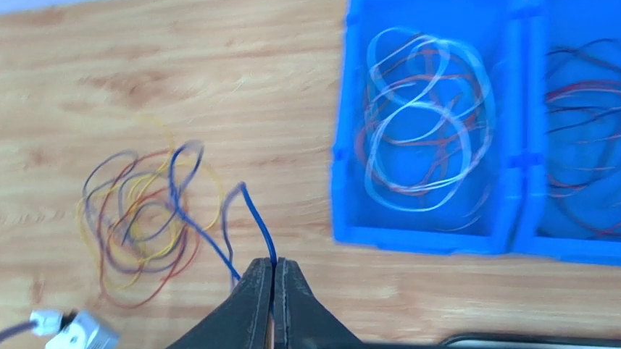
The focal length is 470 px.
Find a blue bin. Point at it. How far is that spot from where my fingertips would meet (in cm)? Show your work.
Where the fingertips would meet: pixel (269, 269), depth ~ 14.9 cm
Blue bin: pixel (430, 8), depth ~ 44.3 cm
Forward = object depth - fingertip depth = 44.3 - 14.9 = 29.4 cm
Right of the fingertips ~ 15.2 cm
Down from the fingertips ~ -21.5 cm
Distance = sqrt(forward**2 + right**2 + down**2) = sqrt(29.4**2 + 15.2**2 + (-21.5)**2) = 39.5 cm
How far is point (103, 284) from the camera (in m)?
0.562
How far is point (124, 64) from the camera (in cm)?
63.4
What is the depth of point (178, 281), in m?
0.540
